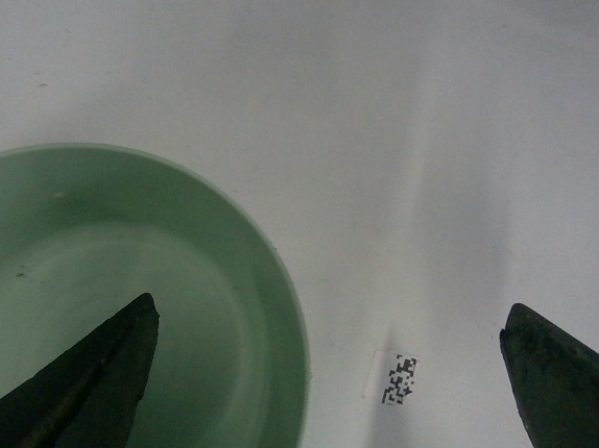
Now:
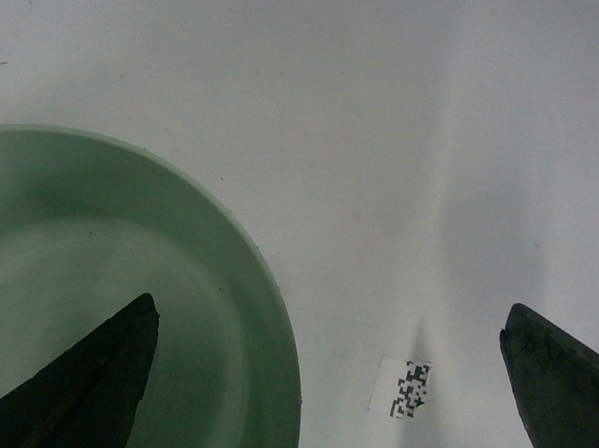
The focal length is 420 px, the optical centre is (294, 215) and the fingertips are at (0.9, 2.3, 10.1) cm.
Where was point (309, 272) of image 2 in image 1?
[311, 273]
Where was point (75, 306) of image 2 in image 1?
[106, 301]
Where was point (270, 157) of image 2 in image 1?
[278, 169]
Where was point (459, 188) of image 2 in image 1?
[437, 193]
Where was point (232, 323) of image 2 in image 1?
[245, 319]
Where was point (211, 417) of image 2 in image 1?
[225, 402]
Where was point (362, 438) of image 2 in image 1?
[358, 422]
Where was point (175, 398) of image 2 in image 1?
[193, 386]
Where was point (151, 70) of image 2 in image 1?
[174, 92]
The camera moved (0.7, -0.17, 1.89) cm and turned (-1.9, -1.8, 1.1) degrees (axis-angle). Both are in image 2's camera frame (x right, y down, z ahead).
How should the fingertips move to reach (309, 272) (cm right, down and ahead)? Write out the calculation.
Same point in image 1: (311, 273)
Lens distortion: small
Corrected for the turn = (311, 273) rotated by (1.9, 1.8, -1.1) degrees = (325, 258)
Parallax in x = 325 - 309 = 16 px
Pixels from centre = 325 - 294 = 31 px
Depth = (focal length × move right - pixels from centre × move ahead) / parallax = (420 × 0.7 - 31 × 1.89) / 16 = (294 - 58.59) / 16 = 235.41 / 16 = 14.7 cm
Right of the camera = (x - centre x) × depth / focal length = (309 - 294) × 14.7 / 420 = 0.5 cm
Down from the camera = (y - centre y) × depth / focal length = (272 - 215) × 14.7 / 420 = 2.0 cm
From the fingertips = (right, down, depth) - fingertips = (0.5, 2.0, 14.7) - (0.9, 2.3, 10.1) = (-0.4, -0.3, 4.6) cm
If I closed now, would that point be between the fingertips? no
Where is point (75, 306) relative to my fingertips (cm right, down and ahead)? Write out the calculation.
Same point in image 1: (106, 301)
Lens distortion: small
Corrected for the turn = (106, 301) rotated by (1.9, 1.8, -1.1) degrees = (124, 289)
Parallax in x = 124 - 75 = 49 px
Pixels from centre = 124 - 294 = -170 px
Depth = (focal length × move right - pixels from centre × move ahead) / parallax = (420 × 0.7 - (-170) × 1.89) / 49 = (294 - (-321.3)) / 49 = 615.3 / 49 = 12.6 cm
Right of the camera = (x - centre x) × depth / focal length = (75 - 294) × 12.6 / 420 = -6.6 cm
Down from the camera = (y - centre y) × depth / focal length = (306 - 215) × 12.6 / 420 = 2.7 cm
From the fingertips = (right, down, depth) - fingertips = (-6.6, 2.7, 12.6) - (0.9, 2.3, 10.1) = (-7.5, 0.4, 2.5) cm
If I closed now, would that point be between the fingertips? no
